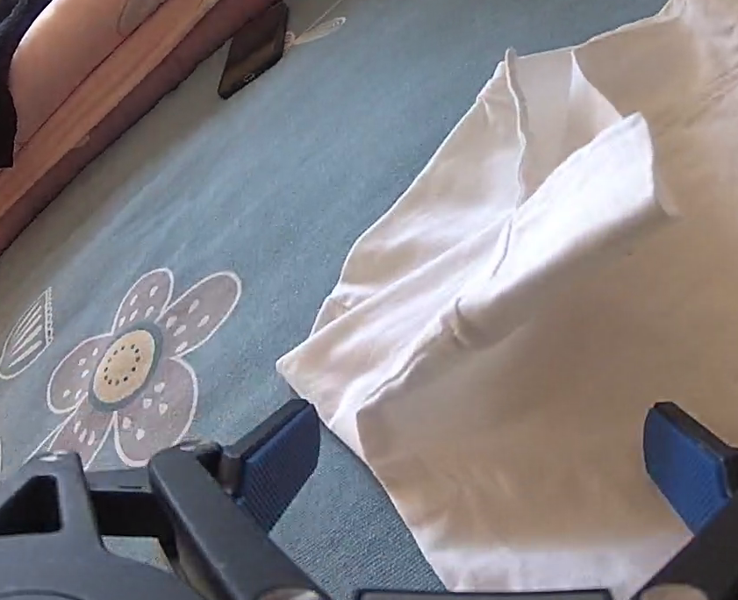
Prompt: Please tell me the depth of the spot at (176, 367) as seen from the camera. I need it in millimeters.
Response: Its depth is about 342 millimeters.

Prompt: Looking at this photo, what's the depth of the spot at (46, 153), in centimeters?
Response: Depth: 73.2 centimeters.

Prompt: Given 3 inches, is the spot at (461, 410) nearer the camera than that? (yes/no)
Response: no

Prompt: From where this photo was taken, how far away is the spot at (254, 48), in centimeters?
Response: Roughly 64.5 centimeters from the viewpoint.

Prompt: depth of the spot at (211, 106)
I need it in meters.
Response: The depth is 0.604 meters.

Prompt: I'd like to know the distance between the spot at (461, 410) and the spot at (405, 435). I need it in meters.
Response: The distance is about 0.019 meters.

